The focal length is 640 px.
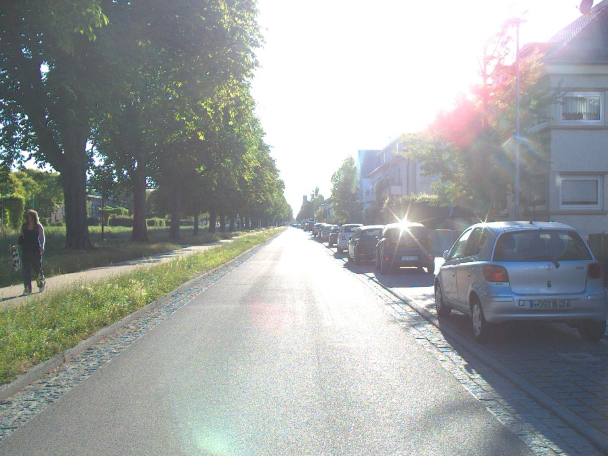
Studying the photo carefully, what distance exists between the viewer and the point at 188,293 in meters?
13.8

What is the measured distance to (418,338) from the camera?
27.8 feet

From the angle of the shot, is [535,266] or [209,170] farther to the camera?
[209,170]

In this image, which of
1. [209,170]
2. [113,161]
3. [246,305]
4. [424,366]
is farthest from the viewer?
[209,170]

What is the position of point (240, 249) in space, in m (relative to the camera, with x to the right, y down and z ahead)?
(-3.29, 1.07, 33.24)

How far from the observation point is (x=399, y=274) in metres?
18.1

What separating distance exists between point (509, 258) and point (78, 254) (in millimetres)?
18201

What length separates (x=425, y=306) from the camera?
11.6 m

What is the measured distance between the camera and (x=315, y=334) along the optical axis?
8.64 meters

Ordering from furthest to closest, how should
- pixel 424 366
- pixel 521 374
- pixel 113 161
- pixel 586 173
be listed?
pixel 113 161 → pixel 586 173 → pixel 424 366 → pixel 521 374

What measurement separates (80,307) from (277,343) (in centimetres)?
377

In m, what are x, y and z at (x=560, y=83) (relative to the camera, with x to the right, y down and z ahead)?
(8.99, -4.83, 22.28)

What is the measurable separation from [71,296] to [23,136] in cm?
1505

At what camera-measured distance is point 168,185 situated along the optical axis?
165ft

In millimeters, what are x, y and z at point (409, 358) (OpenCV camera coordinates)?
(1208, 1422, 7301)

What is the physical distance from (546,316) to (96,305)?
6902 millimetres

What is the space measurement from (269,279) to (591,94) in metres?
15.2

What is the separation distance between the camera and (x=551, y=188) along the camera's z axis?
23.9 m

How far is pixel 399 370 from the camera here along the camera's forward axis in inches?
265

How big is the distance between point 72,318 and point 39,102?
17.5 meters

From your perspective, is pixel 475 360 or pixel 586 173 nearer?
pixel 475 360

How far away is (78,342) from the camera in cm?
778

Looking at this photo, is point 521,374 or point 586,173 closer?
point 521,374
